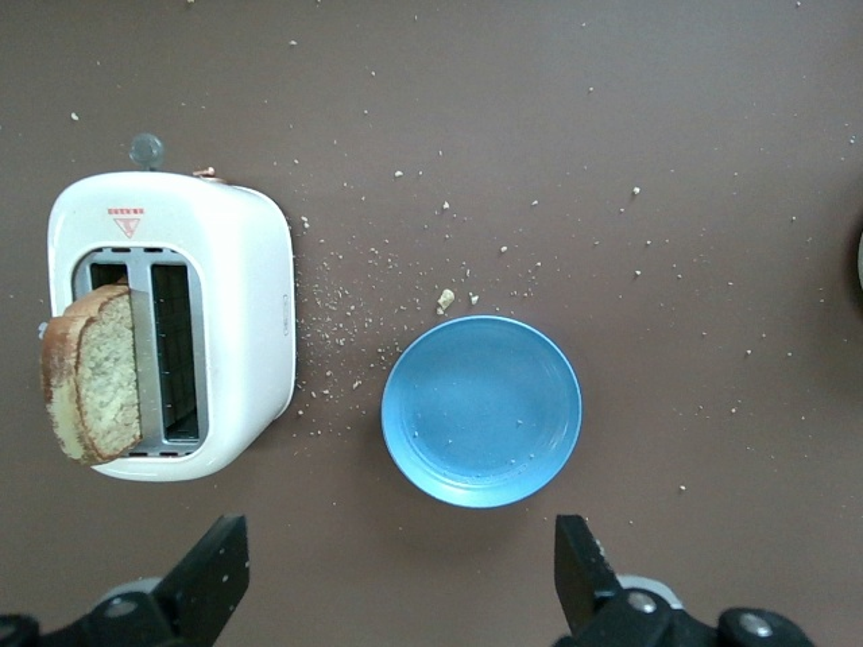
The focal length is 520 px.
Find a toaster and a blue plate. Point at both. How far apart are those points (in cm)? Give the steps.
Toaster: at (198, 245), depth ≈ 35.0 cm
Blue plate: at (480, 414), depth ≈ 53.8 cm
Offset across the image ≈ 25.1 cm
Depth offset = 53.8 - 35.0 = 18.8 cm
Straight-line distance = sqrt(offset across the image^2 + depth offset^2) = sqrt(25.1^2 + 18.8^2) = 31.4 cm
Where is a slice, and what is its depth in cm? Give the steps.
Pixel: (88, 344)
Edge pixels: (83, 297), (96, 463)
Span in pixels = sqrt((96 - 83)^2 + (463 - 297)^2) = 167 px
True span ≈ 10.2 cm
Distance from the camera = focal length * true span / span in pixels = 520 * 10.2 / 167 = 31.8 cm
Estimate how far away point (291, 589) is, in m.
0.573
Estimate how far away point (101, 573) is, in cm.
56.3
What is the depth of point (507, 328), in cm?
50.8
